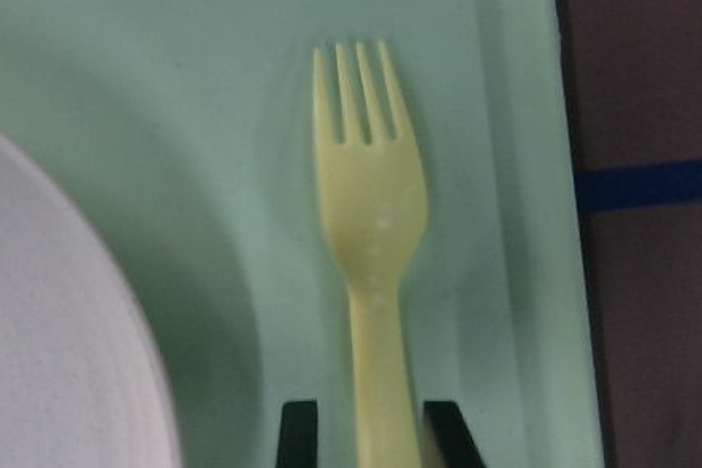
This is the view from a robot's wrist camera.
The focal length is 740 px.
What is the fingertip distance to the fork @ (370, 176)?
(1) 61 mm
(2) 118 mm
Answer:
(1) 61 mm
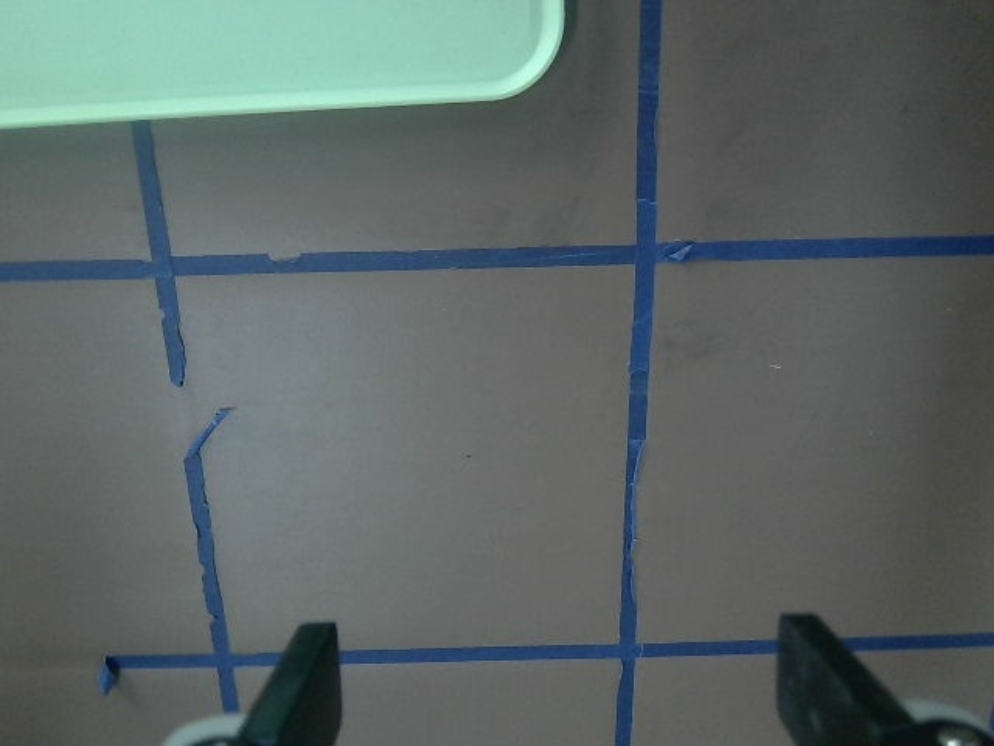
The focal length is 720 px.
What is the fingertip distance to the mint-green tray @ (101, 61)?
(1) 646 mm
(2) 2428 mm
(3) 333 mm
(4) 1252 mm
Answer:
(3) 333 mm
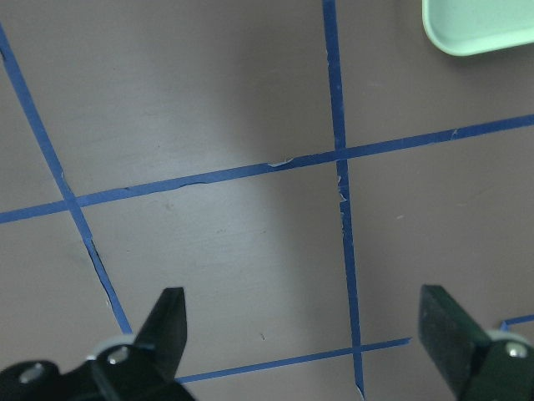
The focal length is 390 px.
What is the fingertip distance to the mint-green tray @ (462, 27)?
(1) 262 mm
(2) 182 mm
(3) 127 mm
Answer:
(1) 262 mm
